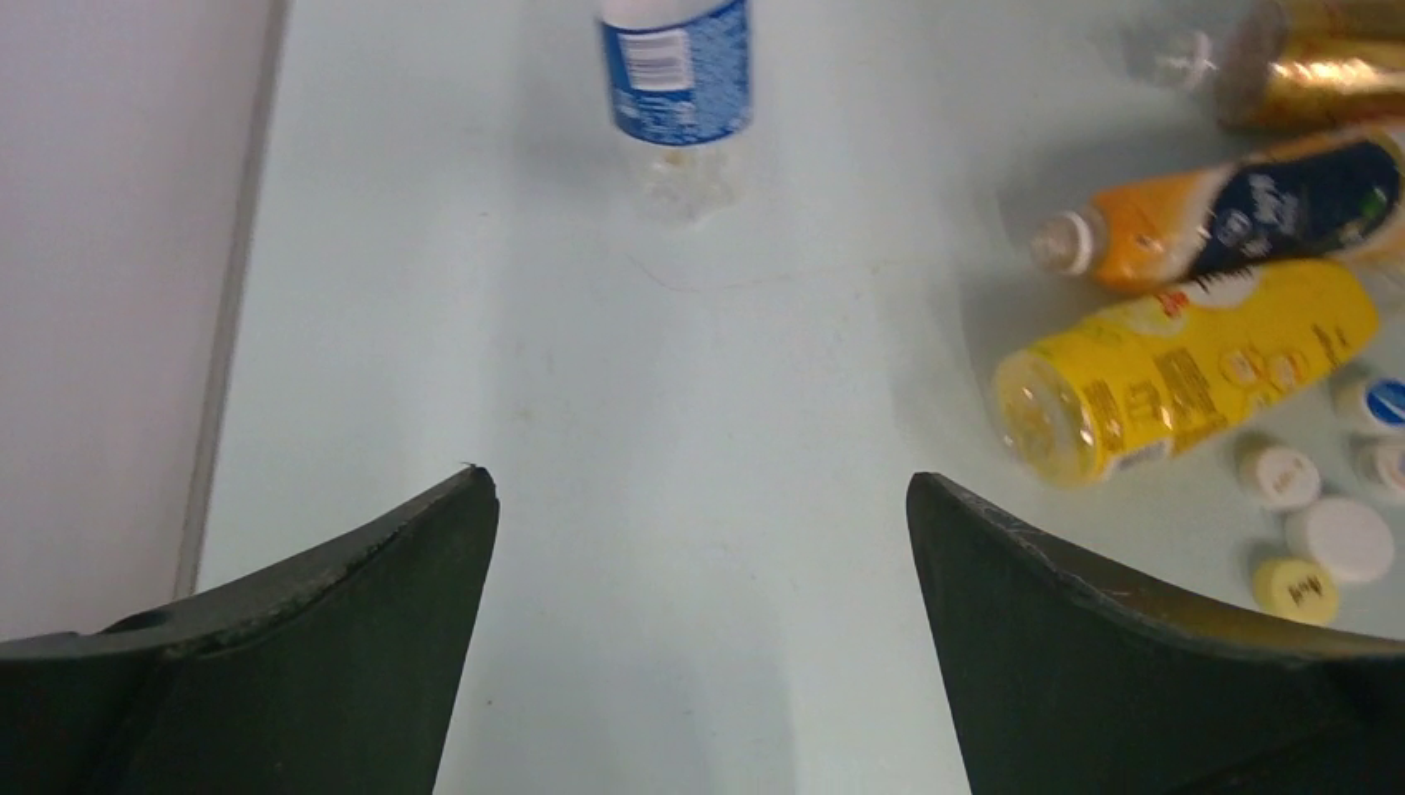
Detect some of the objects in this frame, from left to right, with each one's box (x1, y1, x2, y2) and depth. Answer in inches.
clear bottle blue label: [601, 0, 752, 146]; 12.3 in
yellow bottle: [992, 260, 1405, 487]; 12.1 in
white bottle cap: [1031, 210, 1095, 277]; 13.7 in
orange juice bottle: [1031, 123, 1405, 293]; 13.2 in
brown bottle: [1158, 0, 1405, 129]; 14.3 in
clear bottle blue label: [1191, 139, 1402, 275]; 13.2 in
white bottle cap: [1239, 444, 1322, 510]; 13.3 in
yellow bottle cap: [1253, 558, 1340, 626]; 12.7 in
white bottle cap: [1286, 497, 1395, 583]; 12.9 in

